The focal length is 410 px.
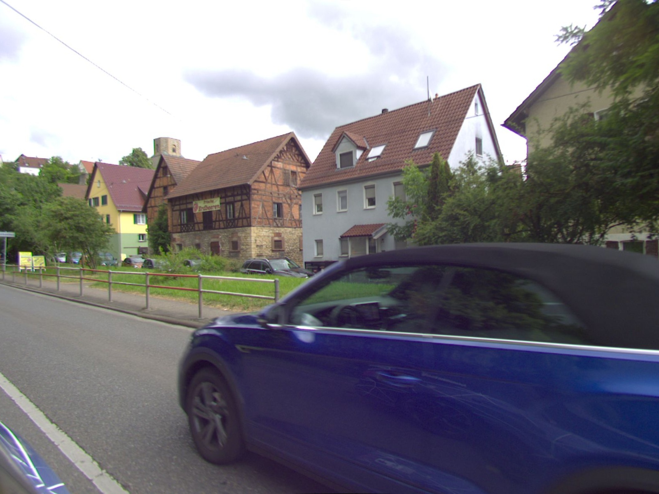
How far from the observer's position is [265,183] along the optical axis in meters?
33.6

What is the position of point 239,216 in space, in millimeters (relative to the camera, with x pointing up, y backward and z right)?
(2392, -33278, -7143)

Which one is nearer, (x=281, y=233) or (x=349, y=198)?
(x=349, y=198)

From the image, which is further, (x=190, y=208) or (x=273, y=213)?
(x=190, y=208)

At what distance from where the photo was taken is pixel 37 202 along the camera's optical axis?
34912mm

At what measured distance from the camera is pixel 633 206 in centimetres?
678

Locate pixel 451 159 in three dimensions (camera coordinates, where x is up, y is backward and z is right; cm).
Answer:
(433, -2061, 619)

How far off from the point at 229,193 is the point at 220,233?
344 cm

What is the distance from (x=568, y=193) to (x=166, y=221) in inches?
1534

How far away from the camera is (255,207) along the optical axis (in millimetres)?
32817

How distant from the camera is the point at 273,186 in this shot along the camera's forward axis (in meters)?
34.4

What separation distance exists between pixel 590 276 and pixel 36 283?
2577 cm

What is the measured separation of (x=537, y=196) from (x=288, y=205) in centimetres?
3011

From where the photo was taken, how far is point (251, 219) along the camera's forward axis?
32.6m

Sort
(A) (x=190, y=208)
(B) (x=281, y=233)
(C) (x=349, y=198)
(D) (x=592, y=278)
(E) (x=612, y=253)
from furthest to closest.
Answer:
(A) (x=190, y=208), (B) (x=281, y=233), (C) (x=349, y=198), (D) (x=592, y=278), (E) (x=612, y=253)

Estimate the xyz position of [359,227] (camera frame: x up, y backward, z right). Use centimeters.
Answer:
(114, -2385, 176)

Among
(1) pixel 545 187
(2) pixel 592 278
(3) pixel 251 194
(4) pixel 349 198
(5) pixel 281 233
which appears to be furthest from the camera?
(5) pixel 281 233

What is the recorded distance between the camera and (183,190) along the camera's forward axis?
38742 mm

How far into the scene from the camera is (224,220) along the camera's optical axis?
34590 millimetres

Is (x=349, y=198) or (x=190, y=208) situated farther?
(x=190, y=208)

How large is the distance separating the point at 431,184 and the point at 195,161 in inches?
1421

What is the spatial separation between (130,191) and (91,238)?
42705 millimetres

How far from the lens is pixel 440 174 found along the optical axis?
702 inches
